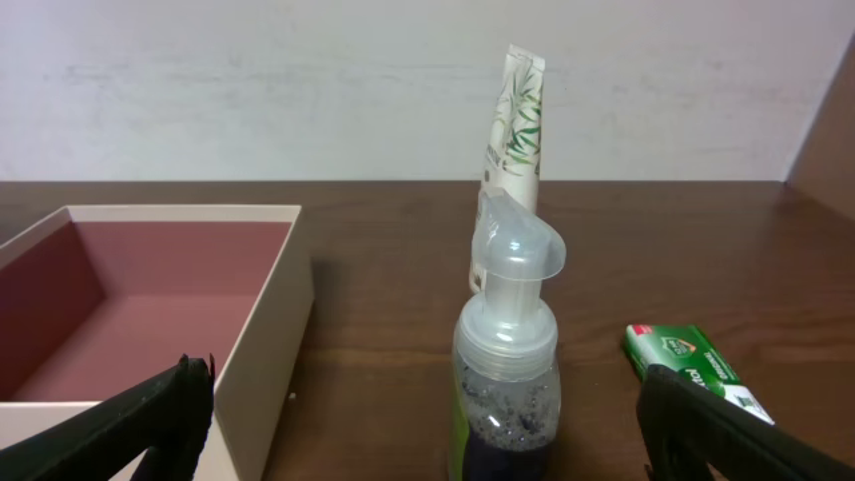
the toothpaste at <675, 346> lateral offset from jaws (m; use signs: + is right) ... +0.175
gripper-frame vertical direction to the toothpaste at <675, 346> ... down
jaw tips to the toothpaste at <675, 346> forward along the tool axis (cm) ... 17.2
